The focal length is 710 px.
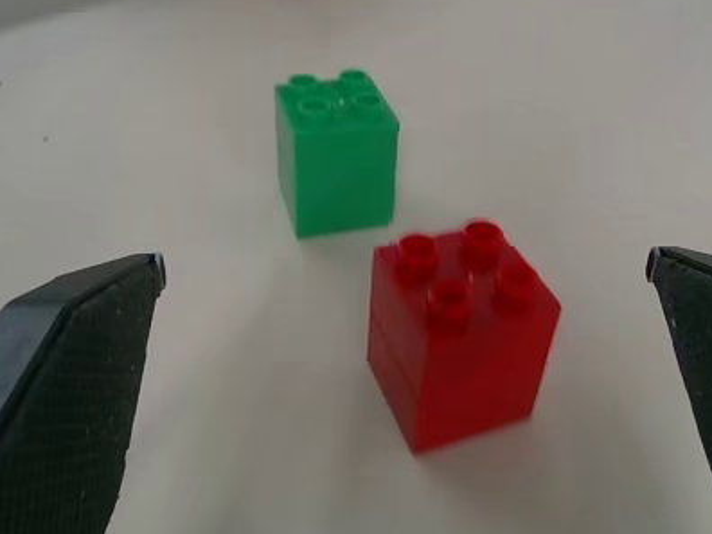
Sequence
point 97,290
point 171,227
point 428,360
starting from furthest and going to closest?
point 171,227
point 428,360
point 97,290

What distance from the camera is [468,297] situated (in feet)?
0.47

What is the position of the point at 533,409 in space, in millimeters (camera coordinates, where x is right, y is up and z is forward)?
(42, -33, 169)

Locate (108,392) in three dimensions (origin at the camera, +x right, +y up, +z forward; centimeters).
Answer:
(-2.9, -1.5, 8.4)

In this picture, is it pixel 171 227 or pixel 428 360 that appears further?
pixel 171 227

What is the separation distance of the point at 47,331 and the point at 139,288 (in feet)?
0.06

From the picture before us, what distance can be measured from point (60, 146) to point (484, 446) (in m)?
0.19

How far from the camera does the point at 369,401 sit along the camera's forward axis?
17.5cm

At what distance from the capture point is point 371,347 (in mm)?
177

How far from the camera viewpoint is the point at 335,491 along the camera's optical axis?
0.513 feet

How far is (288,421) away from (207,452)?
19mm

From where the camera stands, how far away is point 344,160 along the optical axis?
20.8 cm

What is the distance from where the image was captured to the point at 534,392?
0.16m

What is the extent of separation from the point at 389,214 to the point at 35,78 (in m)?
0.18

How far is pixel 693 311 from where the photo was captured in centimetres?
9.2

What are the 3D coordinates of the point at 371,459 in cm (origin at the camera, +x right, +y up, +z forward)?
(0.4, -4.3, 16.3)

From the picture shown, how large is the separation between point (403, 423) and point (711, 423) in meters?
0.09

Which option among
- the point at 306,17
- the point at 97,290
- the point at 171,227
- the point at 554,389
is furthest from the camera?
the point at 306,17

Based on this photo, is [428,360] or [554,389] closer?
[428,360]

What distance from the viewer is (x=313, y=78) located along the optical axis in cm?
21.9

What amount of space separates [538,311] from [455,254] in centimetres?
2.4

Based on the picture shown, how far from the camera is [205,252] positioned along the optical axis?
21.7cm

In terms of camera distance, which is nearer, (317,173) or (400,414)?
(400,414)
